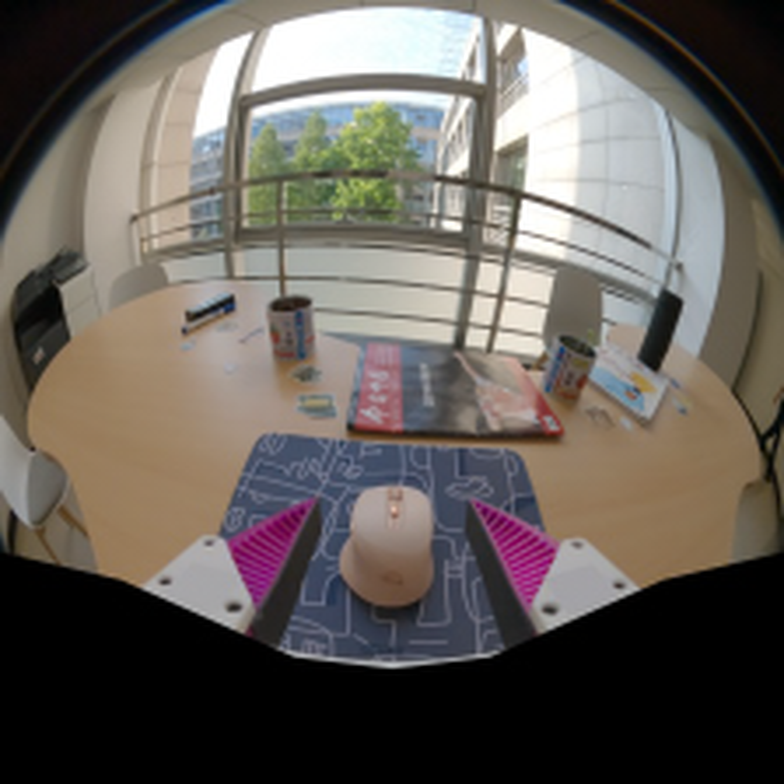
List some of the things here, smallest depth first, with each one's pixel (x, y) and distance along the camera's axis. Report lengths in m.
- beige computer mouse: [386, 554]; 0.190 m
- dark blue mouse pad: [281, 470]; 0.291 m
- printed tin can: [572, 362]; 0.392 m
- red and black magazine: [397, 390]; 0.409 m
- printed tin can: [292, 330]; 0.436 m
- white booklet: [621, 376]; 0.497 m
- white chair: [575, 302]; 1.228 m

